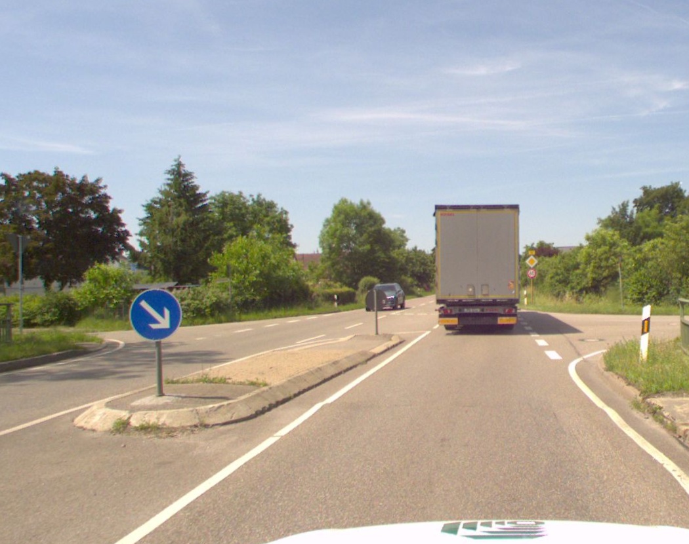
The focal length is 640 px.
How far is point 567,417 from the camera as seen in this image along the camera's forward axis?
6716 millimetres

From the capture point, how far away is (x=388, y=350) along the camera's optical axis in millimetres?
15018

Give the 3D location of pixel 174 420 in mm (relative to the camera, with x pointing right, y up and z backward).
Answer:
(-1725, -1595, -7443)

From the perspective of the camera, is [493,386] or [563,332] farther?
[563,332]

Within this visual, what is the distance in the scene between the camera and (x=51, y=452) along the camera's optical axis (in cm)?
646

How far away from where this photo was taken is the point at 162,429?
7435 millimetres

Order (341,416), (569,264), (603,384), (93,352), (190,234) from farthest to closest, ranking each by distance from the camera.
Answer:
(190,234) > (569,264) > (93,352) > (603,384) > (341,416)

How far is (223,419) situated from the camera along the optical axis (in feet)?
24.4

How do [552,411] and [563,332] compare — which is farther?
[563,332]

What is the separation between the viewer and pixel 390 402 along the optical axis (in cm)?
838

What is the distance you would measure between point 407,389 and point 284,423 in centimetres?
240

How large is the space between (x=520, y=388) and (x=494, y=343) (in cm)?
758

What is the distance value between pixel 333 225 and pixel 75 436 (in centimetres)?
6447

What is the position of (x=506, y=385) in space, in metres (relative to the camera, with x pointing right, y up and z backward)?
(2.45, -1.66, -9.12)

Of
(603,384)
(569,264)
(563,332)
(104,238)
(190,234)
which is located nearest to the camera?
(603,384)

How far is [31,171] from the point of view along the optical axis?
6451 cm

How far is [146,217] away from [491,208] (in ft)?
190

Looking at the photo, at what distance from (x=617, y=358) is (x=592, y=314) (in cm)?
2169

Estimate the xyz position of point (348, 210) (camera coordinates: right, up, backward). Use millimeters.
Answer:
(1114, 6471, -70235)

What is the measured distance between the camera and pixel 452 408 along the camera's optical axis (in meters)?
7.58

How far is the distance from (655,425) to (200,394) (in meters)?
5.24

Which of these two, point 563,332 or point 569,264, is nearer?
point 563,332

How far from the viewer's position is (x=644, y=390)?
7.05 meters
